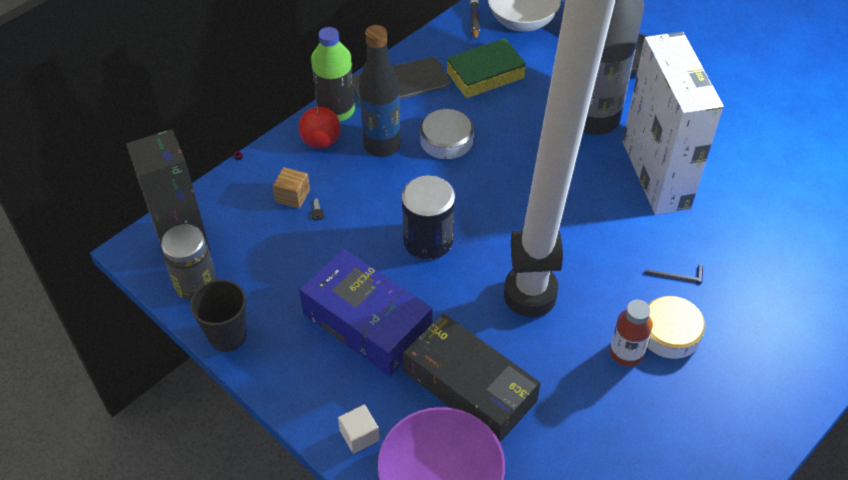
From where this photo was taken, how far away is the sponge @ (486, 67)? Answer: 5.6 ft
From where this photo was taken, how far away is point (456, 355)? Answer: 4.4 ft
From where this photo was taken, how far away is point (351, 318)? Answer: 4.5 ft
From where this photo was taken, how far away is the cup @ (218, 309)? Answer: 4.6 ft
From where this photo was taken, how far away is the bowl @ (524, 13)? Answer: 6.0 ft
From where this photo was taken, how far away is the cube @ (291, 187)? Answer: 5.0 ft
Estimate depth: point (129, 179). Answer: 6.3 ft
